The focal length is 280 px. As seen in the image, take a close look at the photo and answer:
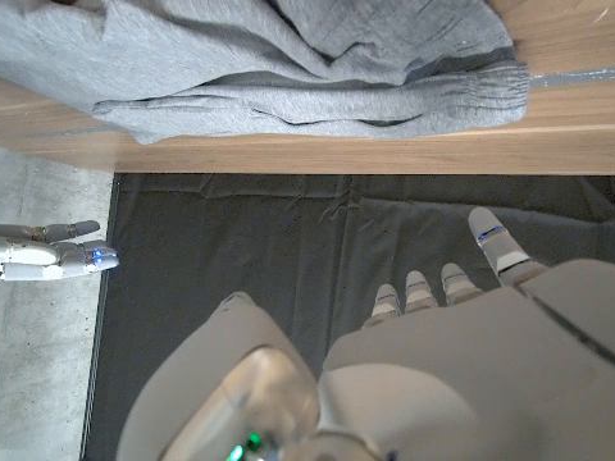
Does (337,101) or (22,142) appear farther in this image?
(22,142)

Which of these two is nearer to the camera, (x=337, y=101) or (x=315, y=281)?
(x=337, y=101)

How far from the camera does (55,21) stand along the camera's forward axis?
0.824 feet

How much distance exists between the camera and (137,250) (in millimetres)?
863

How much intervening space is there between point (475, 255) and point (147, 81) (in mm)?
514

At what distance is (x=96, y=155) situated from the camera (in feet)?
2.479

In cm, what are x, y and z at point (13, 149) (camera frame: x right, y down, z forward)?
(-73.4, -18.6, 80.2)

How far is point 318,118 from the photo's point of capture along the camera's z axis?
271 mm

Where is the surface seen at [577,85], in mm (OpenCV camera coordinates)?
(238, -118, 233)

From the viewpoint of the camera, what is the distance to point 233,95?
294 millimetres

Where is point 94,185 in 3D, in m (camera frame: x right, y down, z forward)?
(-0.663, -0.129, 0.970)

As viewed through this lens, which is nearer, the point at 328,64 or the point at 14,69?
the point at 328,64

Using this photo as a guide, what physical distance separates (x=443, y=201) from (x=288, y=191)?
324 mm

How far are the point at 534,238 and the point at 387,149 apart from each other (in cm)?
28.1

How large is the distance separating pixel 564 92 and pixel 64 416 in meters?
1.370

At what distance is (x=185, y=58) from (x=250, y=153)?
29.5 cm

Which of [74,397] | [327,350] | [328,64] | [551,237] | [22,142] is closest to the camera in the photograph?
[328,64]

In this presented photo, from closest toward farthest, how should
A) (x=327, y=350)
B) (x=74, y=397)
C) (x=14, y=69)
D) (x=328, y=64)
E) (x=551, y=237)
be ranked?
(x=328, y=64) → (x=14, y=69) → (x=551, y=237) → (x=327, y=350) → (x=74, y=397)

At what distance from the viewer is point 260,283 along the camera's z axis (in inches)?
25.37

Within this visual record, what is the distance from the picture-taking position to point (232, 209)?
0.710m

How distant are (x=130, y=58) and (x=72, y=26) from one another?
4.0cm

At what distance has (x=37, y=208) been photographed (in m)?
0.861

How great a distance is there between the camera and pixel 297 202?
628 millimetres
